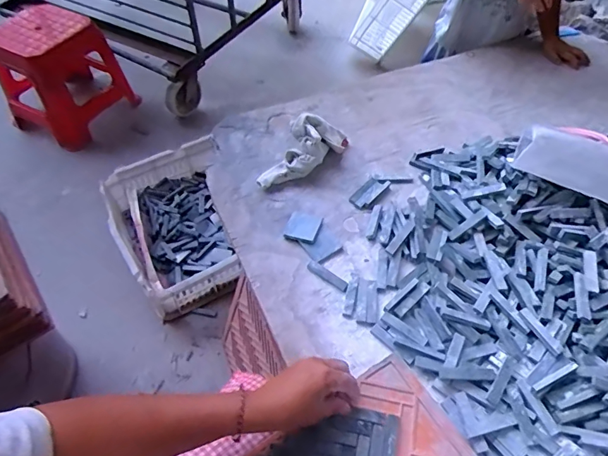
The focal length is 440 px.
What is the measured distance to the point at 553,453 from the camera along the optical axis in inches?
19.51

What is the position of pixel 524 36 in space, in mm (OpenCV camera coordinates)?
(520, -452, 1044)

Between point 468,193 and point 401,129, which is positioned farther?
point 401,129

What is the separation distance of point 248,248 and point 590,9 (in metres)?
1.124

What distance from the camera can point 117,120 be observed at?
1.316 m

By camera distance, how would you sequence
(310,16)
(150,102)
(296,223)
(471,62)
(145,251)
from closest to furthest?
(296,223), (471,62), (145,251), (150,102), (310,16)

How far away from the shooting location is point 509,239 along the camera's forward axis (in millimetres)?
667

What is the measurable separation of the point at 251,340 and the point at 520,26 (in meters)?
0.930

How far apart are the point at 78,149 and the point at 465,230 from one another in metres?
1.153

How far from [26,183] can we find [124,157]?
1.054 ft

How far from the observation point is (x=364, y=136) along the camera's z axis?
830mm

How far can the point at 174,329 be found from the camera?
1.081 metres

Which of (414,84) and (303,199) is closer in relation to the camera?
(303,199)

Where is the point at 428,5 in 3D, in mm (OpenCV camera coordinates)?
(415, -745, 1481)

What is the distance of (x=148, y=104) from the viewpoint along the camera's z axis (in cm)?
131.3

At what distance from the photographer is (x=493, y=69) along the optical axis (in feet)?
3.149

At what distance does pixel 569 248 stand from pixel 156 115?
1.160 meters

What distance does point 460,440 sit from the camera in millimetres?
509

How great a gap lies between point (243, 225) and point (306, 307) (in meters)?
0.168

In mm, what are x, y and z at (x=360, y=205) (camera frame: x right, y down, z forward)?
(93, -37, 729)

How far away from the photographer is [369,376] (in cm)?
56.2

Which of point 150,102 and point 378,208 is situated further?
point 150,102

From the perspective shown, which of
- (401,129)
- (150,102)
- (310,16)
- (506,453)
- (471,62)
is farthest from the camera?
(310,16)
